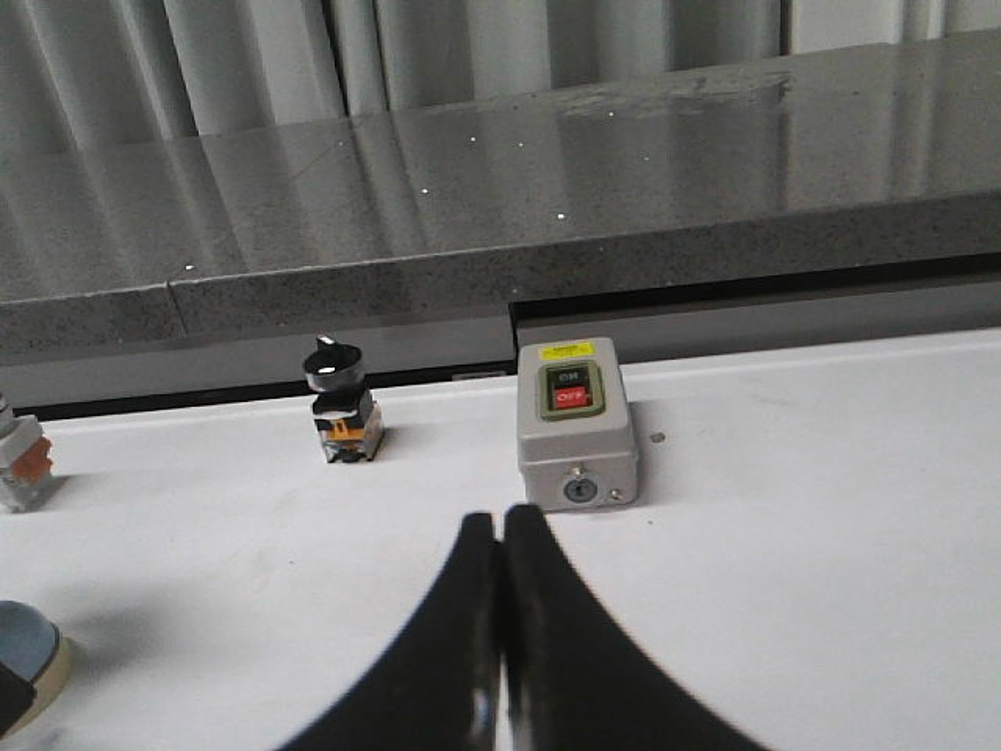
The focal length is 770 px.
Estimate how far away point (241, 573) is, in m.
0.391
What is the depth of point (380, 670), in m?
0.072
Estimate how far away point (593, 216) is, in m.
0.516
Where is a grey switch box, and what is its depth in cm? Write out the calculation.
Position in the image: (579, 457)
Edge pixels: (519, 431), (629, 418)
Span in the image = √((629 − 519)² + (431 − 418)²) = 111 px
Actual span ≈ 5.4 cm
Depth = focal length × actual span ÷ span in the image = 770 × 5.4 ÷ 111 = 37.5 cm
